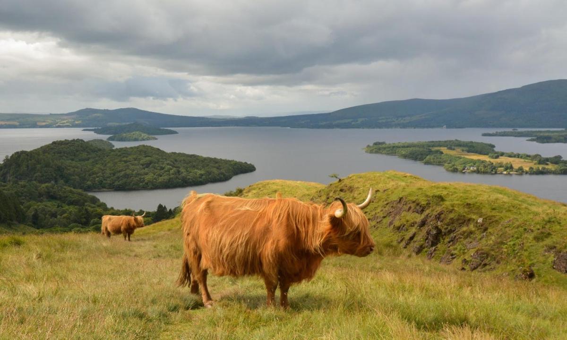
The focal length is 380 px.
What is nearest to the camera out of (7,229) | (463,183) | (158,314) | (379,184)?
(158,314)

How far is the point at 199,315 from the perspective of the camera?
18.9 feet

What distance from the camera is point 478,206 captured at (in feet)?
69.5

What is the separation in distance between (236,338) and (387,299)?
275 centimetres

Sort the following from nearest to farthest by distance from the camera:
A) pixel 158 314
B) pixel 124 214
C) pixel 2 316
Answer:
pixel 2 316 → pixel 158 314 → pixel 124 214

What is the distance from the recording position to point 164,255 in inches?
597

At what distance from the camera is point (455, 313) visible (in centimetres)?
524

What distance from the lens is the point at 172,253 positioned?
15570 mm

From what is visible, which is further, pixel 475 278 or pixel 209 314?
pixel 475 278

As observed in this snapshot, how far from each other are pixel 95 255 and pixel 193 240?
23.2 ft

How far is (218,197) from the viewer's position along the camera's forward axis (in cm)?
724

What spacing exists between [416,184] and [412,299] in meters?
23.7

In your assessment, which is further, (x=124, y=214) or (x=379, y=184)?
(x=124, y=214)

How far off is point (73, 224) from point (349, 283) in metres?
78.6

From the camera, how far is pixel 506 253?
16.7 m

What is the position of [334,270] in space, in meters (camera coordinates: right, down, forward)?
(1.44, 2.84, 10.62)

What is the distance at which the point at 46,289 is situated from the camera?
250 inches

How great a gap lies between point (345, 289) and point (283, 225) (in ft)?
6.59

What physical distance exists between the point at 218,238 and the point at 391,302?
3018 millimetres

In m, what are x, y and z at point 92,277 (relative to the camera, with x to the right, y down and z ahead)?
(-4.14, 2.34, 8.15)

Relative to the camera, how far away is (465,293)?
6.81 meters

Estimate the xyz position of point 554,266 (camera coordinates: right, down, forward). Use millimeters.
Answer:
(10657, 3807, 14789)

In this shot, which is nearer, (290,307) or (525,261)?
(290,307)
